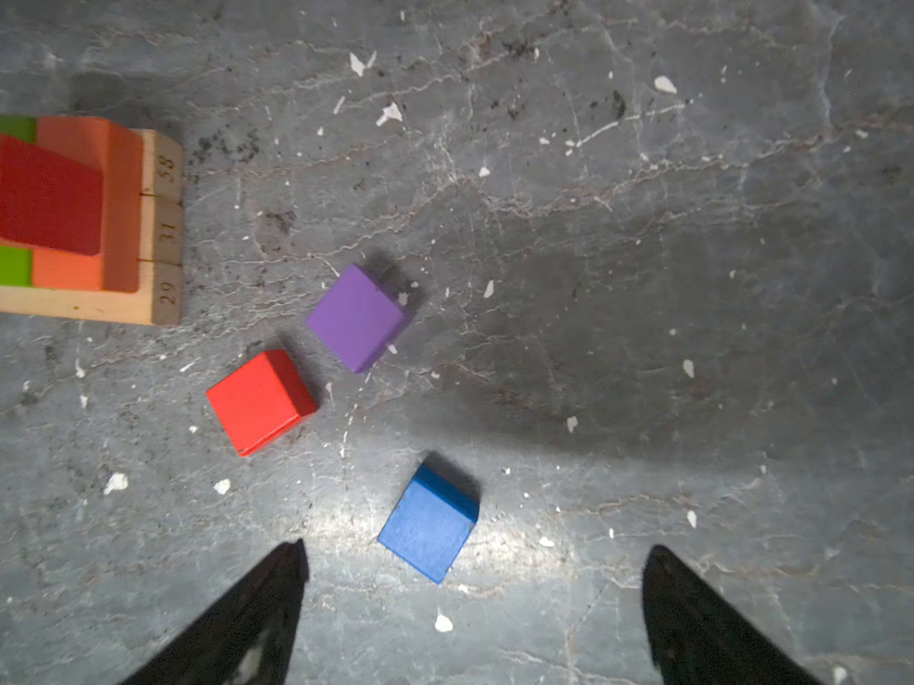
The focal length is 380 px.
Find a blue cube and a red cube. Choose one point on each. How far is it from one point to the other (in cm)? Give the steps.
Blue cube: pixel (430, 524), depth ≈ 14.8 cm
Red cube: pixel (263, 403), depth ≈ 15.3 cm
Difference across the image ≈ 8.0 cm
Depth difference = 15.3 - 14.8 = 0.5 cm
Distance = sqrt(difference across the image^2 + depth difference^2) = sqrt(8.0^2 + 0.5^2) = 8.0 cm
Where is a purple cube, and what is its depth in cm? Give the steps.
Position in the image: (357, 317)
Edges: (326, 293), (385, 346)
Apparent size = sqrt((385 - 326)^2 + (346 - 293)^2) = 79 px
Physical size ≈ 3.0 cm
Distance = focal length * physical size / apparent size = 380 * 3.0 / 79 = 14.4 cm
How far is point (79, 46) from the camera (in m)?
0.173
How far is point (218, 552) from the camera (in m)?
0.172
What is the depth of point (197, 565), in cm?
17.3
